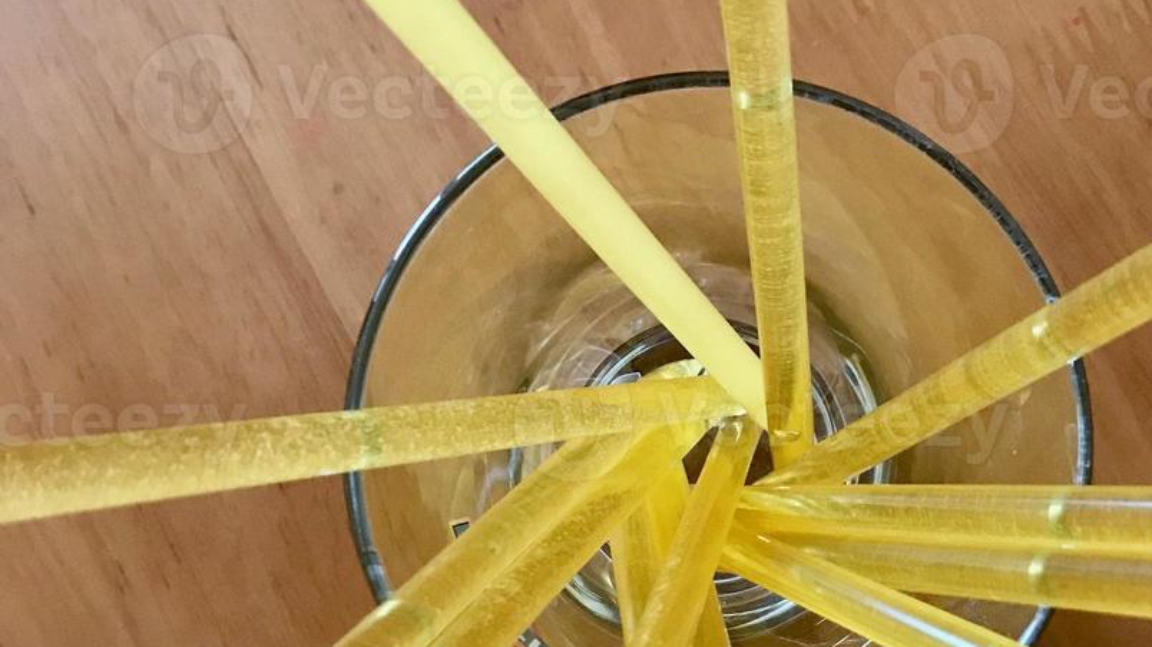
* **estimated depth of the glass rim @ x=648, y=88 (cm):** 23
* **point x=523, y=284 depth (cm):** 25
* **point x=658, y=639 camera distance (cm):** 18
* **point x=920, y=219 distance from viewpoint (cm):** 24
